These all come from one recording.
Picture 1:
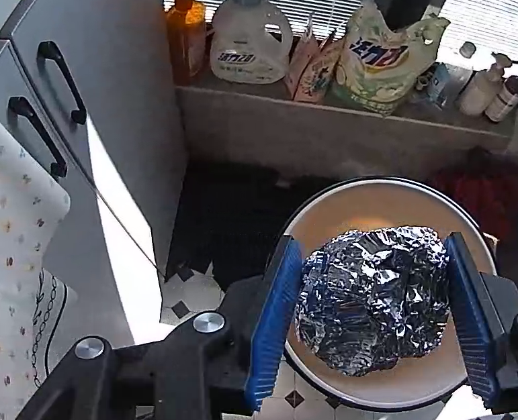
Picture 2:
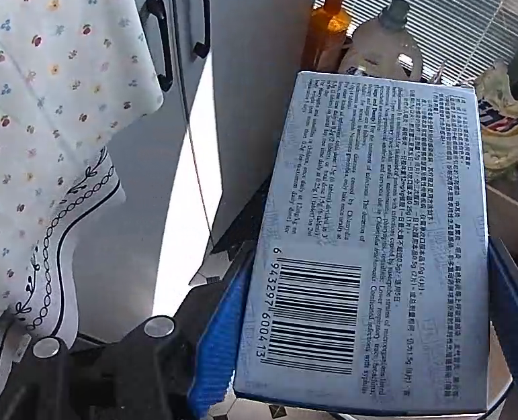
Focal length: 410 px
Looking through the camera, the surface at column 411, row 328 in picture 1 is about 11.2 centimetres away.
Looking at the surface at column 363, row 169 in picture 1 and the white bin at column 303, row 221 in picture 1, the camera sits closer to the white bin at column 303, row 221 in picture 1.
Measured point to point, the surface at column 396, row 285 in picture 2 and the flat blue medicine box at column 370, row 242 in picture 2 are 1.4 centimetres apart.
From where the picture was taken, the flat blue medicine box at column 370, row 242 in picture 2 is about 11.0 centimetres away.
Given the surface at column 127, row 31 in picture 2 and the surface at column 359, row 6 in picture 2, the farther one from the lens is the surface at column 359, row 6 in picture 2.
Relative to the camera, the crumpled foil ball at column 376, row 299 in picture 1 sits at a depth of 11.2 centimetres.
